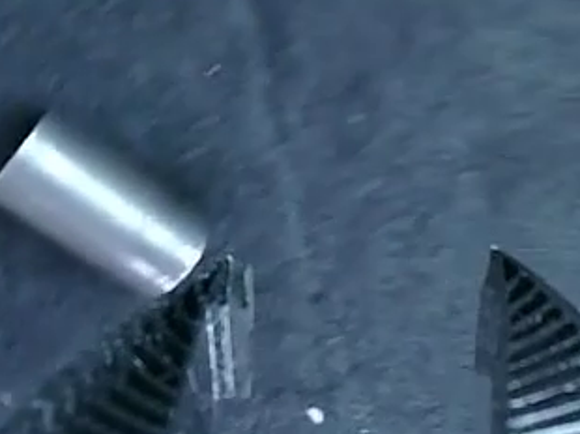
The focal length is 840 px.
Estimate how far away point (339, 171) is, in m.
0.164
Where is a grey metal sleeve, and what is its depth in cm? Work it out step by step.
Pixel: (73, 189)
Opposite edges: (74, 254), (130, 165)
Size in pixels = sqrt((130 - 74)^2 + (254 - 165)^2) = 105 px
True size ≈ 1.9 cm
Depth = focal length * true size / size in pixels = 840 * 1.9 / 105 = 15.2 cm
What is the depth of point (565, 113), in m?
0.164
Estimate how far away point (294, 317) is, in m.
0.176
